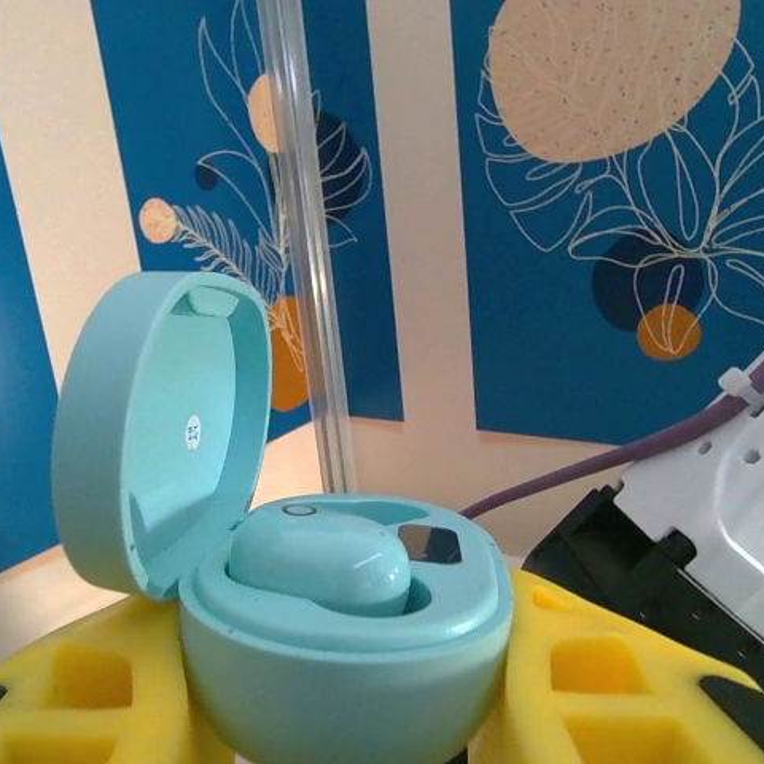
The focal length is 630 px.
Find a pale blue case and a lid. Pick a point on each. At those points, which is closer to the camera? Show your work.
Pale blue case: at (341, 651), depth ≈ 5.8 cm
Lid: at (158, 430), depth ≈ 8.4 cm
Comparison: 5.8 < 8.4
Closer to the camera: pale blue case
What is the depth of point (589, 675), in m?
0.069
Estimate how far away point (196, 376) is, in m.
0.091
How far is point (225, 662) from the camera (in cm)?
6.1
